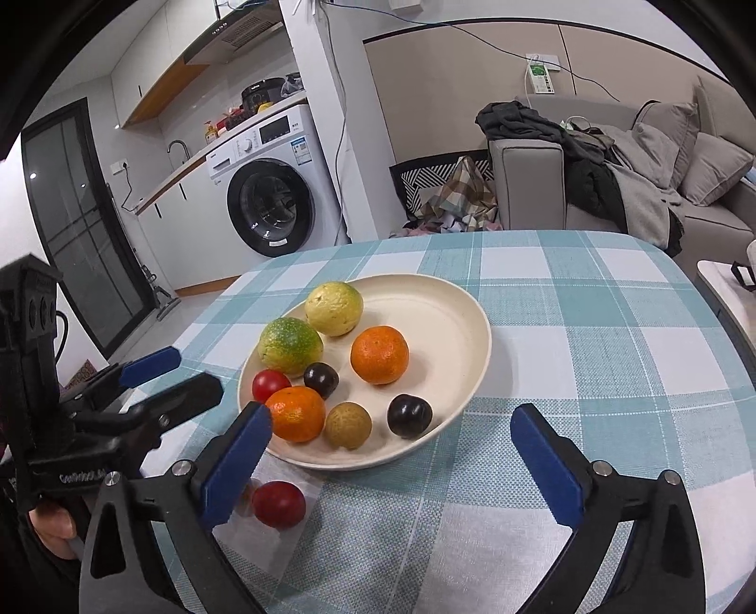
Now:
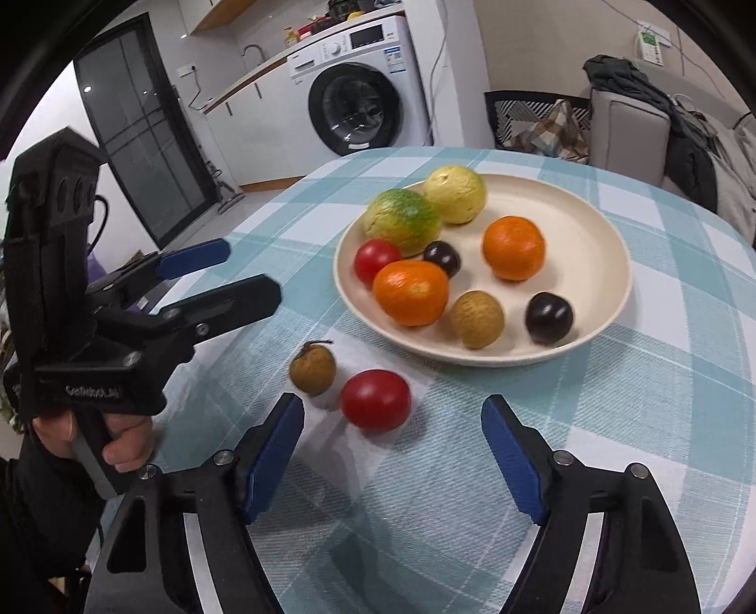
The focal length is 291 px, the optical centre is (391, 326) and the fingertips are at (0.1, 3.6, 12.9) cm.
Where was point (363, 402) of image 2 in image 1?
[267, 507]
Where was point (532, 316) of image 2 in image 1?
[393, 417]
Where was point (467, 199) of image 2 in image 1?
[340, 314]
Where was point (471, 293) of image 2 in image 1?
[341, 406]
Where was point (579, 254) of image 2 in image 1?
[451, 339]
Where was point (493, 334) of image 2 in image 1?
[360, 440]
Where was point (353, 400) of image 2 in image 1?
[260, 506]
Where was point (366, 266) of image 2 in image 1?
[261, 394]
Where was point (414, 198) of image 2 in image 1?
[295, 327]
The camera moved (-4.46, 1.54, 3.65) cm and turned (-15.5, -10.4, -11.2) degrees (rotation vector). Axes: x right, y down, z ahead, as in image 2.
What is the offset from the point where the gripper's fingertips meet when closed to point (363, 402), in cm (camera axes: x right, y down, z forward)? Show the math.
Match in image 1: (267, 507)
Lens distortion: too large to triangulate
Depth by eye ~ 11.8 cm
Right of the camera = (x - centre x) * depth / focal length = (363 - 391) * 11.8 / 291 = -1.1 cm
Down from the camera = (y - centre y) * depth / focal length = (402 - 326) * 11.8 / 291 = 3.1 cm
From the fingertips = (right, down, depth) - fingertips = (-1.1, 3.1, 11.8) - (0.1, 3.6, 12.9) = (-1.2, -0.5, -1.1) cm
Would closing now pinch that exact spot? yes
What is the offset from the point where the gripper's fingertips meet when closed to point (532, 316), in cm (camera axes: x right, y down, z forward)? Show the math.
Match in image 1: (393, 417)
Lens distortion: too large to triangulate
Depth by eye ~ 12.8 cm
Right of the camera ~ 6.8 cm
Down from the camera ~ -0.5 cm
From the fingertips = (right, down, depth) - fingertips = (6.8, -0.5, 12.8) - (0.1, 3.6, 12.9) = (6.7, -4.1, -0.1) cm
Would closing now pinch that exact spot? no
